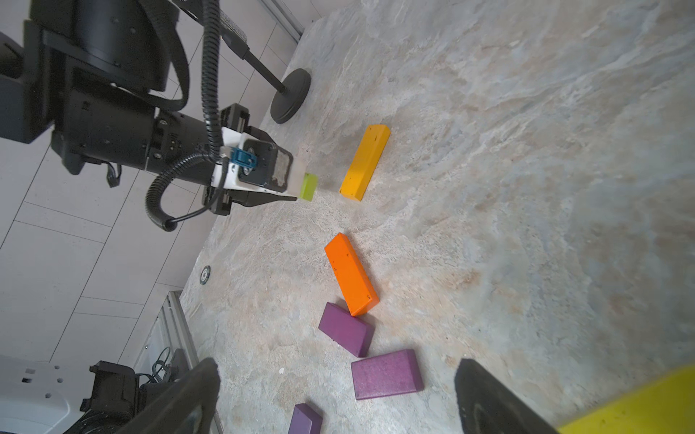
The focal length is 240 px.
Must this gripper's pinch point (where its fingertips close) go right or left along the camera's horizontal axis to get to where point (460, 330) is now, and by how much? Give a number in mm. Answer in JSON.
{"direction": "right", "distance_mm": 99}

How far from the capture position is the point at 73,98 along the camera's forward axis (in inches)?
6.97

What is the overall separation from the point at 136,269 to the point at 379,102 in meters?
0.677

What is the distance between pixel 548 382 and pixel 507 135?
18.2 cm

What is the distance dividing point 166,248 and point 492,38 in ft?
2.487

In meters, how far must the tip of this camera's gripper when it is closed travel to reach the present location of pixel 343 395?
0.182

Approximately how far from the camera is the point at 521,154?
0.675 ft

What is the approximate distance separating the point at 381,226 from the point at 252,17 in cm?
66.5

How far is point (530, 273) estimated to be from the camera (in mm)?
177

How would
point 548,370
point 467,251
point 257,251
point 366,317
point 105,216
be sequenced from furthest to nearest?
point 105,216 → point 257,251 → point 366,317 → point 467,251 → point 548,370

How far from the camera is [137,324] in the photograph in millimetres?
650

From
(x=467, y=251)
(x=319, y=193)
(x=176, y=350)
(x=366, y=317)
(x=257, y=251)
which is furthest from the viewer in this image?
(x=176, y=350)

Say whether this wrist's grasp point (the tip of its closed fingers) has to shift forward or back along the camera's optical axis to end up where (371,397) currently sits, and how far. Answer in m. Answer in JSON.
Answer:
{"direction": "forward", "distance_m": 0.117}

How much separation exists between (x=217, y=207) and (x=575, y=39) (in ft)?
1.177

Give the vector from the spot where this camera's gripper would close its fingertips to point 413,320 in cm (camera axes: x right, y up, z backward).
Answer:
(7.0, -2.7, -12.6)

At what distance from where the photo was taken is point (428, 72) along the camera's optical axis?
304mm

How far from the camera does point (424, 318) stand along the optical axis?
216mm

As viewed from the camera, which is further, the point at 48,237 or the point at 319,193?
the point at 48,237

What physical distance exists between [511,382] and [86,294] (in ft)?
2.665

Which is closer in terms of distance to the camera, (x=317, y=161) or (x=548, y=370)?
(x=548, y=370)

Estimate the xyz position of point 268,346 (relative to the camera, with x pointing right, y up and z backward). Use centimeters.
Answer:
(-9.5, -15.2, -34.0)

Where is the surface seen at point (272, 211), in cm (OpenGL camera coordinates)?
(-11.7, 3.2, -44.8)

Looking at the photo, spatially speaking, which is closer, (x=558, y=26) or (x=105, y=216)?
(x=558, y=26)

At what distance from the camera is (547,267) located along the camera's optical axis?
172 millimetres

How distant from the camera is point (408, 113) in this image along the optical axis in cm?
30.5

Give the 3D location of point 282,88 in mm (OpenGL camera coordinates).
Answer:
(-118, 290, -536)

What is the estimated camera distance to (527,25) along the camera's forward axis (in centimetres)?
23.9
